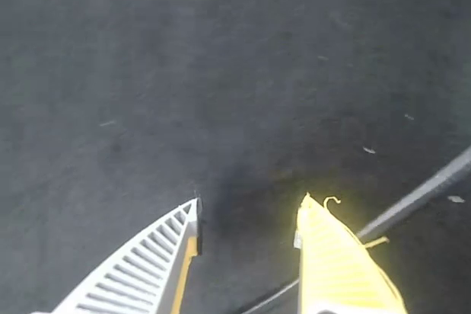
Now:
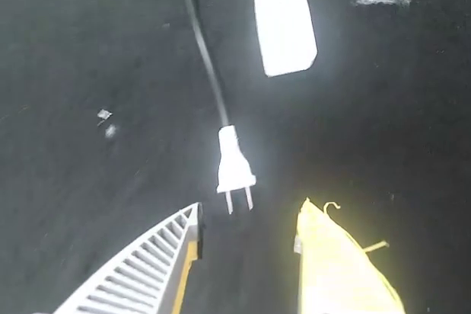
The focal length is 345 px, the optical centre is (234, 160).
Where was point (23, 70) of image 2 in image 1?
out of view
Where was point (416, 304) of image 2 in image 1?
[465, 91]
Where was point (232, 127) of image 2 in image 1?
out of view
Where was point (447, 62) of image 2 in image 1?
out of view
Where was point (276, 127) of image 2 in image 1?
out of view
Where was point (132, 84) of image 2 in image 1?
out of view
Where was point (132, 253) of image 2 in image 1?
on the gripper
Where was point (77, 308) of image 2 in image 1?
on the gripper
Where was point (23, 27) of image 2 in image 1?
out of view
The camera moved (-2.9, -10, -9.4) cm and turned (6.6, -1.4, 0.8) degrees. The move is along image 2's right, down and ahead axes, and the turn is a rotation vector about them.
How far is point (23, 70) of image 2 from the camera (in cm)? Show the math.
In image 1: out of view, so can't triangulate
Depth ≈ 23.4 cm
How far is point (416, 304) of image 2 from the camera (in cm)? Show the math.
In image 1: (465, 91)
Lens distortion: small
Without the rotation = (465, 91) rotated by (-6.6, 1.4, -0.8) degrees = (473, 128)
Shift in y = 128 - 304 = -176 px
Pixels from centre = 128 - 160 = -32 px
Depth = (focal length · move down - pixels from centre · move ahead) / shift = (345 · (-10) - (-32) · (-9.4)) / (-176) = (-3450 - 300.8) / (-176) = -3750.8 / (-176) = 21.3 cm
